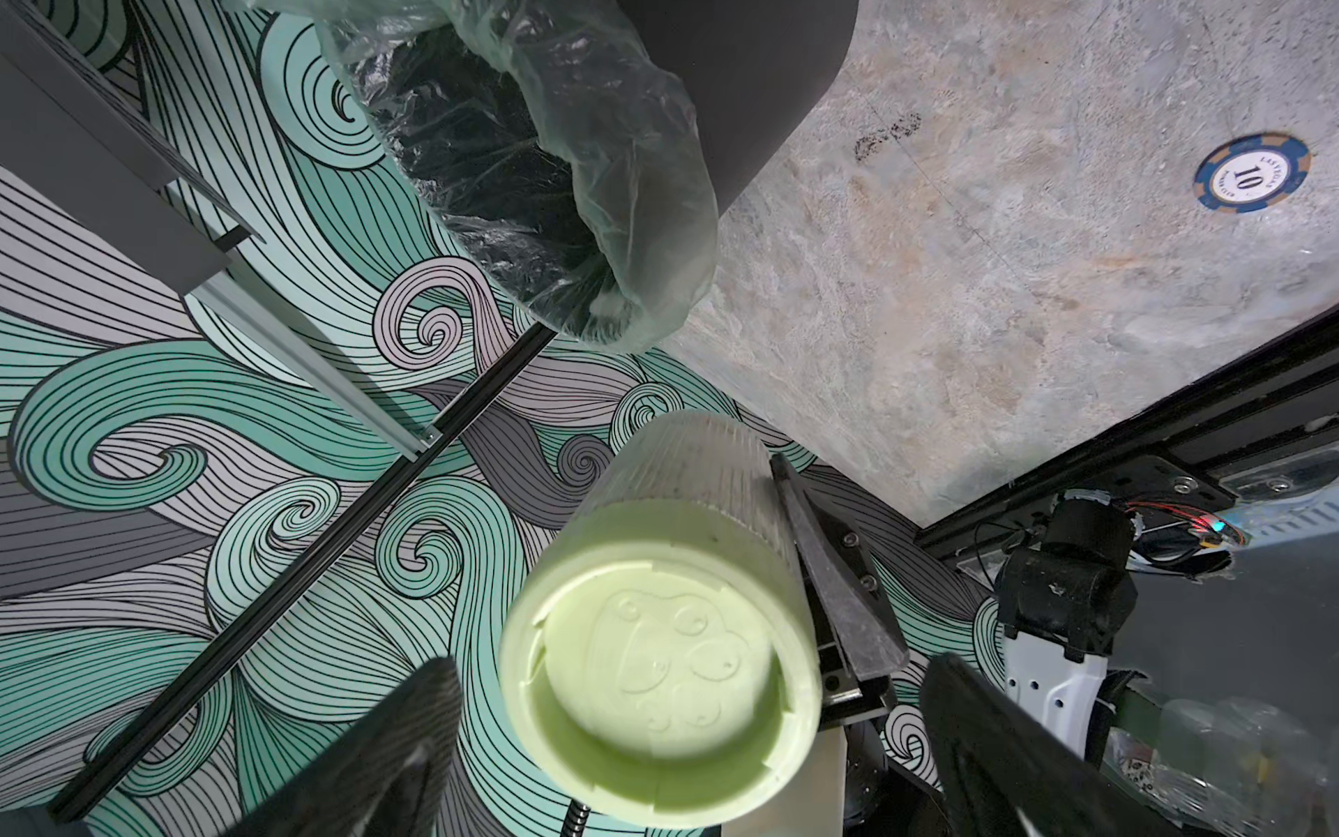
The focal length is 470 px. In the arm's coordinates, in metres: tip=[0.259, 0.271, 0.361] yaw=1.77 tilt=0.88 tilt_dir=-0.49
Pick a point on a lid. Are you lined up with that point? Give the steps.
Lid: pixel (660, 680)
Going straight down, the gripper lands at: (745, 587)
Offset right in the picture ≈ -0.005 m
Offset up in the picture ≈ -0.029 m
Picture right, in the arm's axes = (cos(yaw), sin(yaw)) = (cos(1.77), sin(1.77)) = (-0.198, 0.980)
Picture up, in the arm's axes = (-sin(yaw), cos(yaw)) = (-0.980, -0.198)
Move = offset right × picture right + offset up × picture up = -0.005 × (-0.198, 0.980) + (-0.029) × (-0.980, -0.198) = (0.029, 0.001) m
Target = tip + move = (0.259, 0.271) + (0.029, 0.001) = (0.288, 0.272) m
Length of the move = √(0.029² + 0.001²) = 0.029 m
Lined up (within 0.02 m)? 0.029 ≥ 0.02, so no
